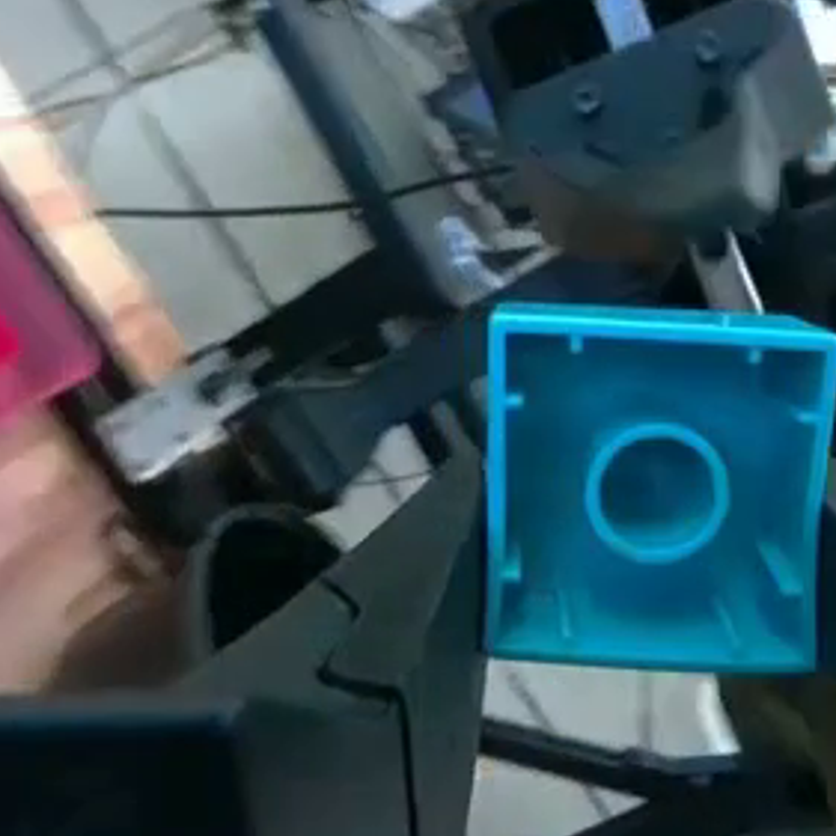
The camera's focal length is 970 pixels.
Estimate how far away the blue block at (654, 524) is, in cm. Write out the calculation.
Actual size ≈ 3.4 cm
Endpoints: (648, 668), (665, 312)
Size in pixels = √((665 − 648)² + (668 − 312)²) = 356 px
Depth = focal length × actual size ÷ size in pixels = 970 × 3.4 ÷ 356 = 9.3 cm
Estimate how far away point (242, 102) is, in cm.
341.7
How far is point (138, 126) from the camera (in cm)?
276.5
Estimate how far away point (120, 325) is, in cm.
72.3
